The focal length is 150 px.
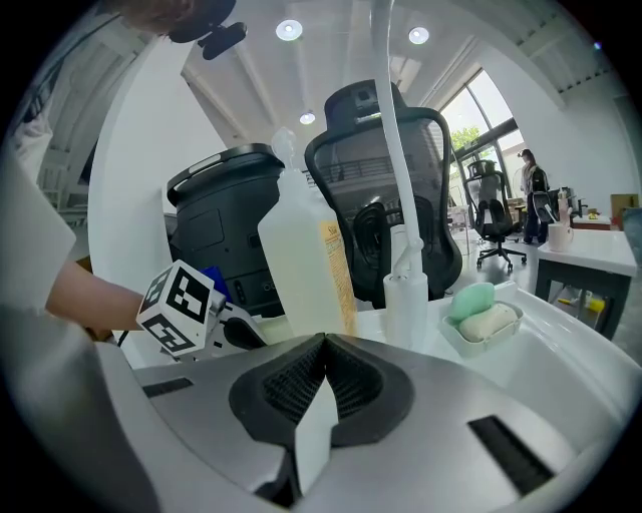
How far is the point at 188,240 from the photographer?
470mm

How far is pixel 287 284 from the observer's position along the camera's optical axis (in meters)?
0.154

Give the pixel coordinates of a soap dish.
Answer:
(487, 321)

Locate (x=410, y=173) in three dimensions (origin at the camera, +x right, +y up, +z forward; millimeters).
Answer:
(294, 286, 436)

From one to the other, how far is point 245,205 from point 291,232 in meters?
0.433

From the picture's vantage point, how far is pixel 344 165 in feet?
1.558

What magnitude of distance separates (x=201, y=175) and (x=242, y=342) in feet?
1.824

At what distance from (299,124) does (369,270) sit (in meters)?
6.423

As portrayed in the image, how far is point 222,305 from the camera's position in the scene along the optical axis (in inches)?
7.66

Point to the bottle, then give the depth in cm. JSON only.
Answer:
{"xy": [302, 262], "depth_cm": 14.6}

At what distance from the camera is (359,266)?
2.063ft

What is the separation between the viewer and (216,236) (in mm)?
466

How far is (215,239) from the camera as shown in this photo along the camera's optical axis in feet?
1.532

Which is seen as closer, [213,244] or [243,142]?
[213,244]

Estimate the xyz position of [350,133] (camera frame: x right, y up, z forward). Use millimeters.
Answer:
(86, 406, 410)

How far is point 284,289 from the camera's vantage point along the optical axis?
0.514 ft

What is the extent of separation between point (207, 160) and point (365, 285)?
0.731 m

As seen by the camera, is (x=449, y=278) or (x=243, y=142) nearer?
(x=449, y=278)

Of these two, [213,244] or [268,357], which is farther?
[213,244]
